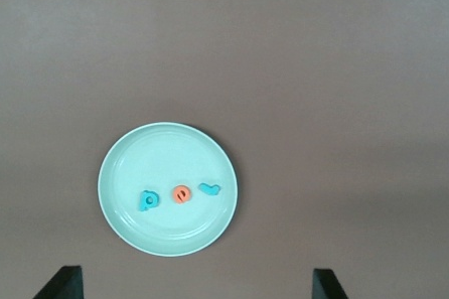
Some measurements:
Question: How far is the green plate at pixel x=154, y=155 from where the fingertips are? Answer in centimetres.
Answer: around 41.1 centimeters

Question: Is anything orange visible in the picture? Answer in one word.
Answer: Yes

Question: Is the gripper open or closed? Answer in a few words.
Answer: The gripper is open.

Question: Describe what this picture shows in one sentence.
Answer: A pale turquoise plate holding two small blue pieces and one orange piece sits on a plain greyish-brown surface, with two dark gripper fingers at the bottom edge.

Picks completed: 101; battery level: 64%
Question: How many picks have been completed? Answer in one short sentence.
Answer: 101 picks have been completed.

